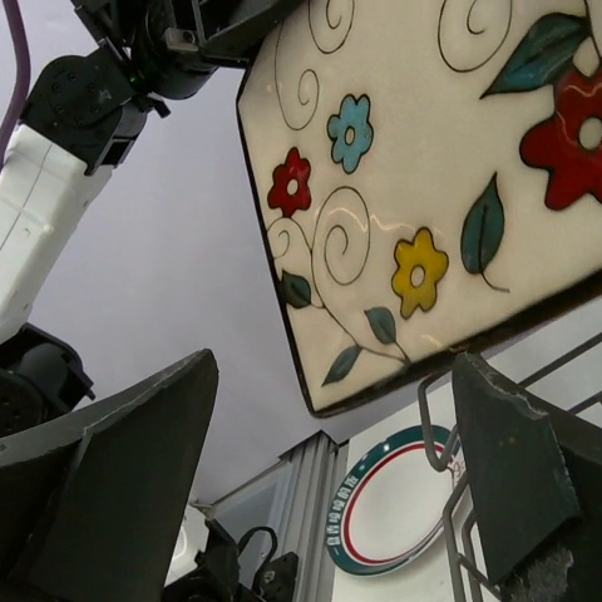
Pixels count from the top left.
What's the sideways correction so the jaws line up with the dish rack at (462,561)?
Right 6.7 cm.
What distance separates the dish rack from the camera?
About 27.7 cm.
